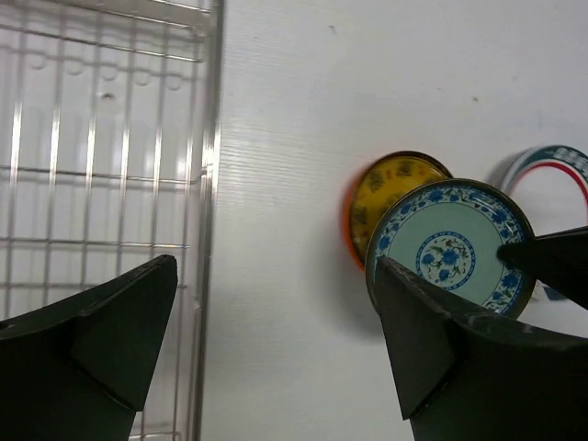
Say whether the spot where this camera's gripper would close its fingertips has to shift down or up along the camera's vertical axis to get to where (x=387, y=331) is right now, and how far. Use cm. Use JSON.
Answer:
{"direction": "down", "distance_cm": 2.2}

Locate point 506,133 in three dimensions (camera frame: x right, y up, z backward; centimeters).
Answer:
(28.5, 11.7, -46.3)

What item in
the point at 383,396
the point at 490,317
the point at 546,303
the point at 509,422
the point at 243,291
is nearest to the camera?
the point at 509,422

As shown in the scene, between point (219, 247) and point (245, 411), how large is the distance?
0.171m

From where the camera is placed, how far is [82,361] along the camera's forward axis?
8.3 centimetres

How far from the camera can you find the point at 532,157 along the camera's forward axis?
439 millimetres

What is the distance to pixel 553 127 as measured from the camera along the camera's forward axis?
19.17 inches

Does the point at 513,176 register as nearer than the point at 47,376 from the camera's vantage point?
No

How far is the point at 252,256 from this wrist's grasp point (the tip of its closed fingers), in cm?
22.3

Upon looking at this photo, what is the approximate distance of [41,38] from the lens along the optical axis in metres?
0.304

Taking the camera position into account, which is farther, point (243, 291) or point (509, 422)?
point (243, 291)

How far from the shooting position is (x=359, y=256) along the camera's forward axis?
0.386 metres

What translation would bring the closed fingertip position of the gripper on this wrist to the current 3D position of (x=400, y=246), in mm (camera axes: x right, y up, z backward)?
(104, -3, -164)

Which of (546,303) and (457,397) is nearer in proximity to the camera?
(457,397)

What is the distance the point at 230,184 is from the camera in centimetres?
36.2

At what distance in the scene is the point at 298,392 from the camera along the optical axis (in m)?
0.385

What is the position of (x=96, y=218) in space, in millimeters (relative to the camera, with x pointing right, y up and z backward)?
(-168, 5, -318)

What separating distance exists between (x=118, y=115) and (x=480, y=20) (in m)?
0.444

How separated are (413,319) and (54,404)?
9.0 cm

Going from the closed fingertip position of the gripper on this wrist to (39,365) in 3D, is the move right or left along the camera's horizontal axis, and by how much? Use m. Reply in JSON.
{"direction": "left", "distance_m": 0.043}

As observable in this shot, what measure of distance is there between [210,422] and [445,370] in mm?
341

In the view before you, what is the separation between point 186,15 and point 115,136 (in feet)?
0.406

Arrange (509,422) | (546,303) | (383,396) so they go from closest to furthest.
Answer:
(509,422) → (383,396) → (546,303)

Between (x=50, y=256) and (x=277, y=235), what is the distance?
0.207m

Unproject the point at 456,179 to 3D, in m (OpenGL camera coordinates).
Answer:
(0.142, 0.037, -0.302)

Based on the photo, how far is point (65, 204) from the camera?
31.1 centimetres

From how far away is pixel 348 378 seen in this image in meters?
0.402
